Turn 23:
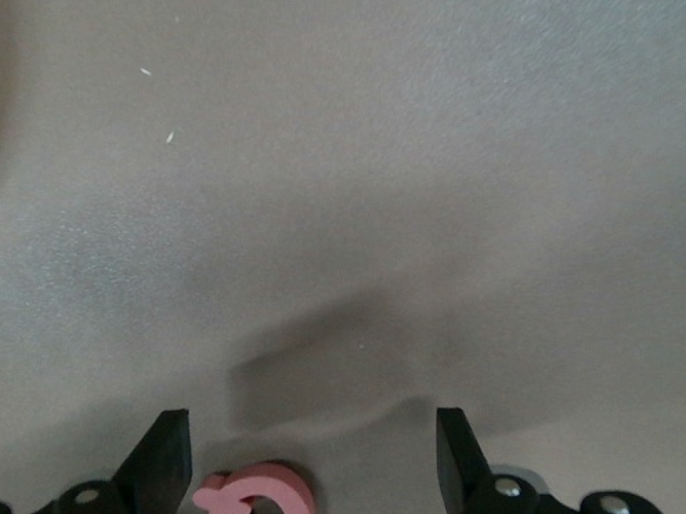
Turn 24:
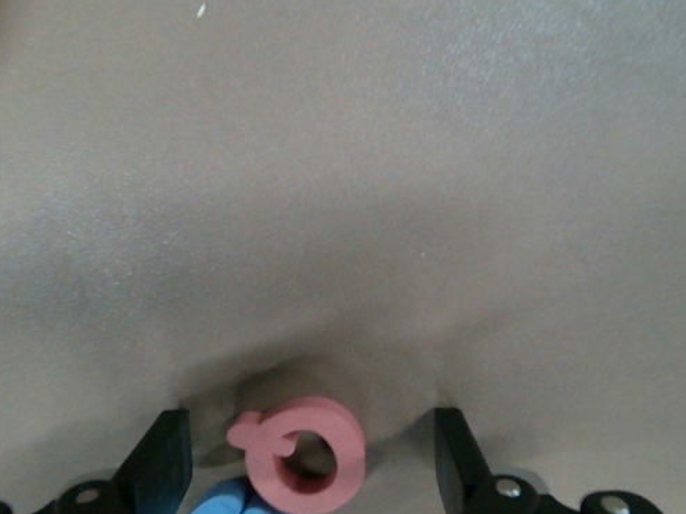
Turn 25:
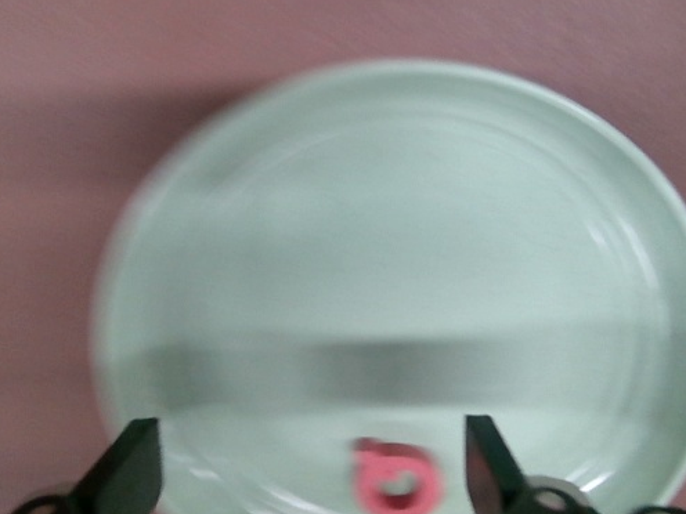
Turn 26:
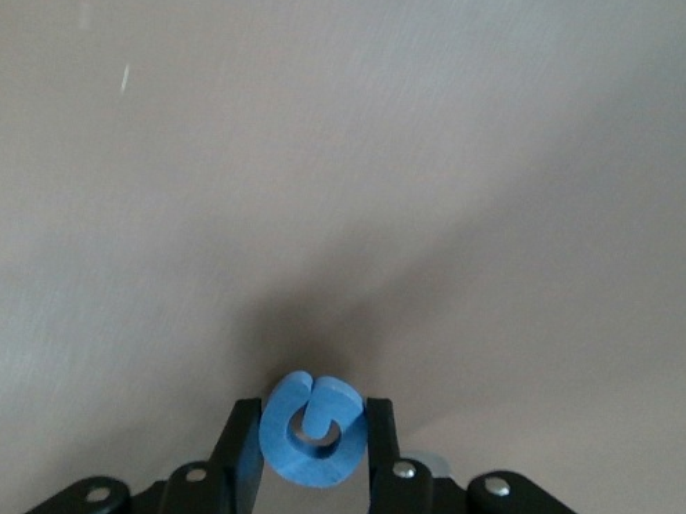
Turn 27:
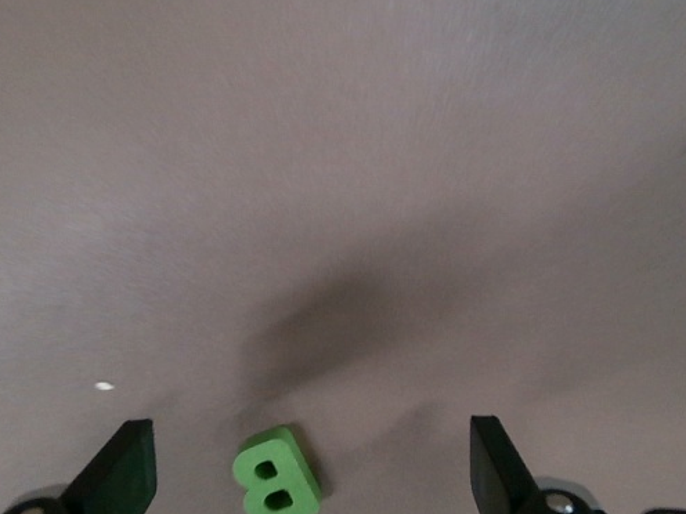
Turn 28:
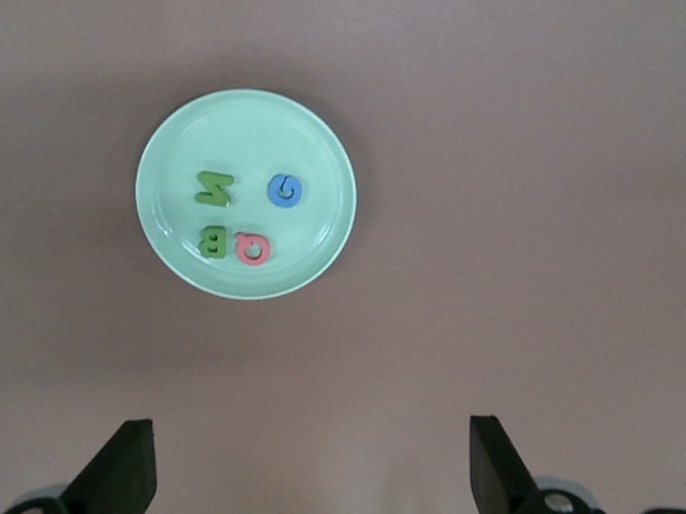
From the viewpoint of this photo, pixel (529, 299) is 57.2 cm away.
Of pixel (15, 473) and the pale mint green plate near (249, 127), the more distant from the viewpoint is pixel (15, 473).
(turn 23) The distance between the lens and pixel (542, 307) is 15.7 cm.
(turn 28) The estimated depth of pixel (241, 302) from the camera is 55.0 cm.
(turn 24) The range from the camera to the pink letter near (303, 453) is 15.4 cm.
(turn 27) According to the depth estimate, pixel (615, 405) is 17.8 cm from the camera.
